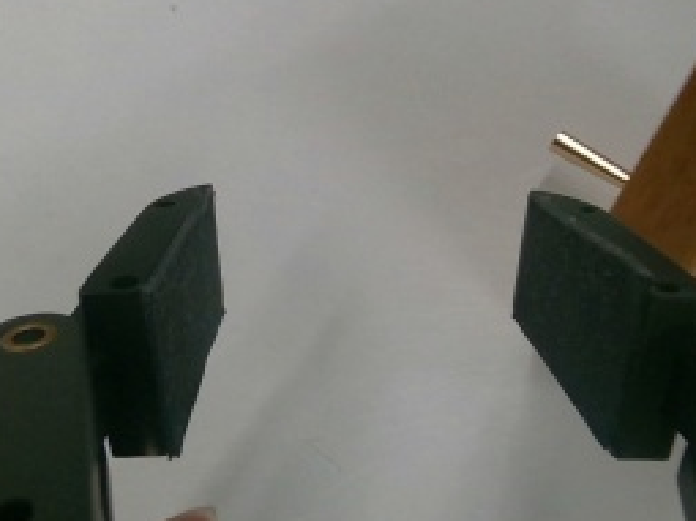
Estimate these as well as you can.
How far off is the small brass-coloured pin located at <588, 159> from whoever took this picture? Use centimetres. 22.3 cm or so.
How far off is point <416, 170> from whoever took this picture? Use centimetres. 21.0 cm or so.
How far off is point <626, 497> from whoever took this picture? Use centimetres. 15.5 cm or so.
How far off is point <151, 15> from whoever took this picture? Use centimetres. 23.9 cm or so.
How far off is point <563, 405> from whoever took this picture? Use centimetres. 16.7 cm or so.
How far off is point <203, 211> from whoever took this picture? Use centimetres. 10.1 cm or so.
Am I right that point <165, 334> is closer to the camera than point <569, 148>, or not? Yes
